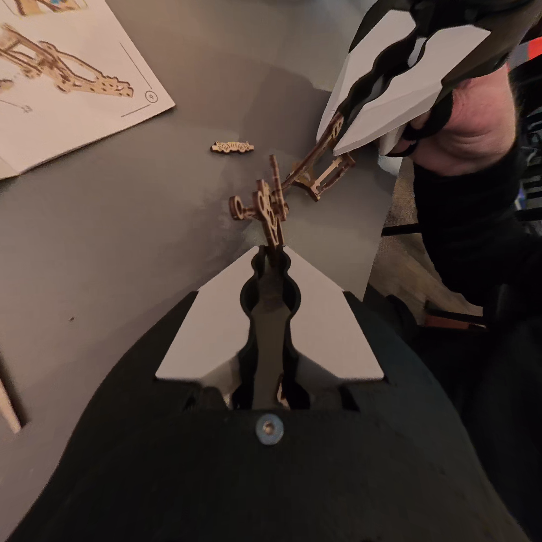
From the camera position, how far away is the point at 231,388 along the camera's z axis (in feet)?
0.241

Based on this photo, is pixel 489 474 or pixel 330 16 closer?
pixel 489 474

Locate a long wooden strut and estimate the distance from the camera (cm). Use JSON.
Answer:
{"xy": [305, 167], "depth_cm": 14.4}

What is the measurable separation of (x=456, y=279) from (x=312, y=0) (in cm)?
37.4

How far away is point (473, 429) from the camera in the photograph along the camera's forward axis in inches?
7.30

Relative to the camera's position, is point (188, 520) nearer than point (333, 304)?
Yes

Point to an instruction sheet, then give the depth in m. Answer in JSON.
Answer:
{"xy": [73, 73], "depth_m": 0.113}

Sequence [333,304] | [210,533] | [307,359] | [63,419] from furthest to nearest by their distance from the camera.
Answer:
[63,419]
[333,304]
[307,359]
[210,533]

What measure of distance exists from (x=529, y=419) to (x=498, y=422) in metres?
0.019

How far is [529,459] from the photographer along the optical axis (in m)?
0.162

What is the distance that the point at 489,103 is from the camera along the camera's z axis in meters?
0.165

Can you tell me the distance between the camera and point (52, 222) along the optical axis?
0.366 ft

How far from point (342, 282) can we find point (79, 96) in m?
0.228

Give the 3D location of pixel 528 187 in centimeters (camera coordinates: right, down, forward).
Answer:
(300.3, -97.6, 265.1)

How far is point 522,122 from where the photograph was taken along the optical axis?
211.4 centimetres

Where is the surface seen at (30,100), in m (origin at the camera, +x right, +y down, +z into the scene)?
(-0.110, -0.078, 0.105)

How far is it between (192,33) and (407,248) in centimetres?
180.7

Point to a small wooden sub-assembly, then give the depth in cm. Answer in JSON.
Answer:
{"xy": [262, 209], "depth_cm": 12.8}

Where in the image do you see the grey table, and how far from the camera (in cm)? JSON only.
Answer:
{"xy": [146, 234], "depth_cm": 13.4}

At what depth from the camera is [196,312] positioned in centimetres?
8.4

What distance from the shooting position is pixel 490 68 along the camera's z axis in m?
0.128
